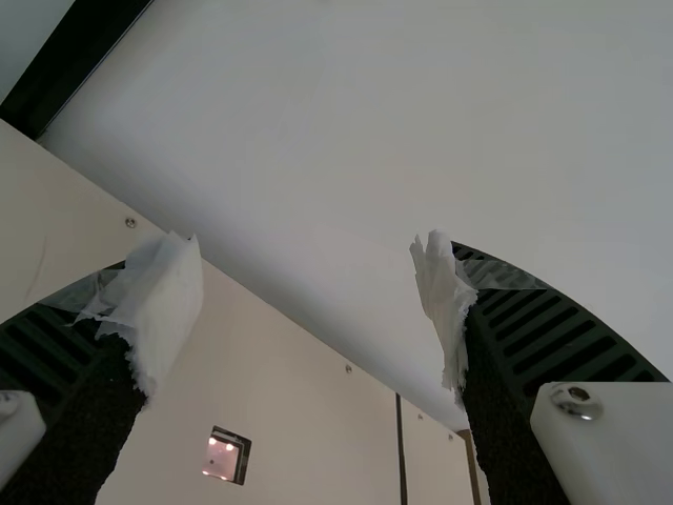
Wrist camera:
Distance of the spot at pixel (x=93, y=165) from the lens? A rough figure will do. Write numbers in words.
Five hundred twenty-five millimetres.

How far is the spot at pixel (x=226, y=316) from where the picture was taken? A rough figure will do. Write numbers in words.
Five hundred seventy-two millimetres.

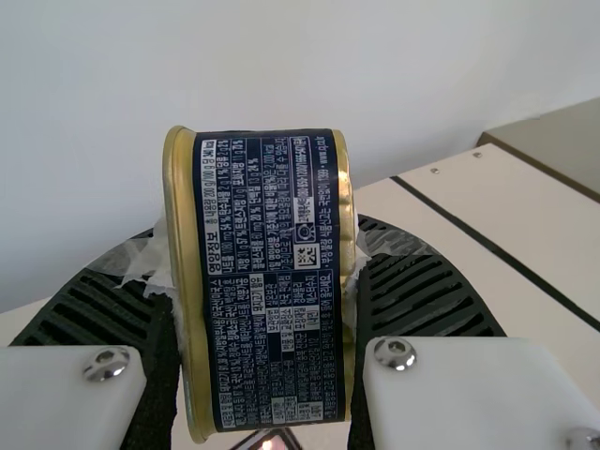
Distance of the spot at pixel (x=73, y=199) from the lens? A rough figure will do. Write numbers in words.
Three hundred forty-one millimetres.

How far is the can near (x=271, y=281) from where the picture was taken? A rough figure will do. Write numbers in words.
Ninety-six millimetres.

